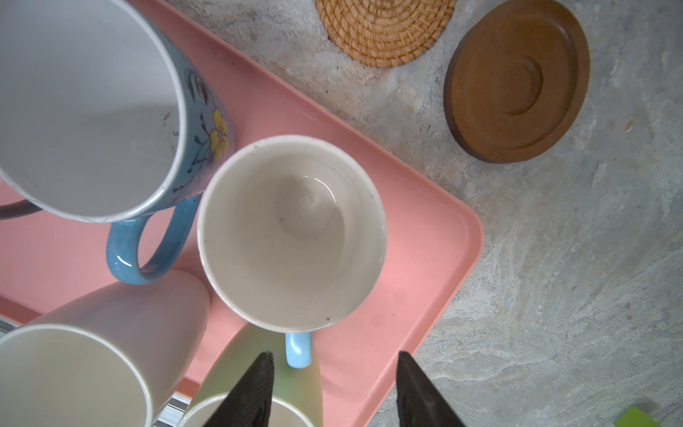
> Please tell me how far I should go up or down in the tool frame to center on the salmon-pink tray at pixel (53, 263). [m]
down 0.028 m
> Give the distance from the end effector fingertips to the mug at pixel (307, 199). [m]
0.122 m
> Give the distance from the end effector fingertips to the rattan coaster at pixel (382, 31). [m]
0.210 m
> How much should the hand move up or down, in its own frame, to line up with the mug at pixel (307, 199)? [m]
up 0.021 m
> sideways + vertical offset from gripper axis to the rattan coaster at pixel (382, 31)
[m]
right 0.043 m, then up 0.130 m
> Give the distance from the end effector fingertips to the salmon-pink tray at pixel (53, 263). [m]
0.262 m
